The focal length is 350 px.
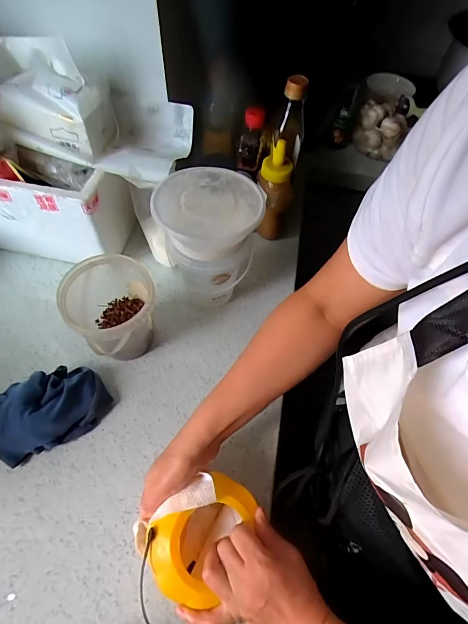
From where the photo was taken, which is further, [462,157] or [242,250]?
[242,250]

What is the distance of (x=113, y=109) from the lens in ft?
1.690

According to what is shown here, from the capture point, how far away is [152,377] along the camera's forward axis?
1.737ft

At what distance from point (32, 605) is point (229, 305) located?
0.456 metres

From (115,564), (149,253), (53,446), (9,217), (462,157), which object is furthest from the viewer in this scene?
(149,253)

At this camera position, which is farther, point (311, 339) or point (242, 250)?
point (242, 250)

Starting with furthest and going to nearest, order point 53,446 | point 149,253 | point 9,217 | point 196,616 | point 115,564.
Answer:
point 149,253
point 9,217
point 53,446
point 115,564
point 196,616

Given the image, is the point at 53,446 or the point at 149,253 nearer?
the point at 53,446

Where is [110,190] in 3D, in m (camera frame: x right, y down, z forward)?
(-0.209, -0.205, 0.586)

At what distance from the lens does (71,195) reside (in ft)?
1.633

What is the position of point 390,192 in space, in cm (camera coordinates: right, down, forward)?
(11.2, -8.5, 24.8)

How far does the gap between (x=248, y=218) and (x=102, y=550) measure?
0.441 meters

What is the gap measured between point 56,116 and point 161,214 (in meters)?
0.204

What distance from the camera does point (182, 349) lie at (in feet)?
1.828

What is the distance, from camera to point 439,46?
106.8 centimetres

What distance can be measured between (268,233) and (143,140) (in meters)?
0.267

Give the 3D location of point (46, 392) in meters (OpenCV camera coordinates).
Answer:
(-0.249, 0.107, 0.460)

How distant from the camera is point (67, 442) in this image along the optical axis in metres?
0.474

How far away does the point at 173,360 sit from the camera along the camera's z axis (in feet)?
1.793

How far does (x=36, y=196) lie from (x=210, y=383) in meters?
0.372

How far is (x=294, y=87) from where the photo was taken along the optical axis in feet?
1.705

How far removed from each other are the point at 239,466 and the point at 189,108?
521 millimetres

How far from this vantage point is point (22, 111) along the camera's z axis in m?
0.464
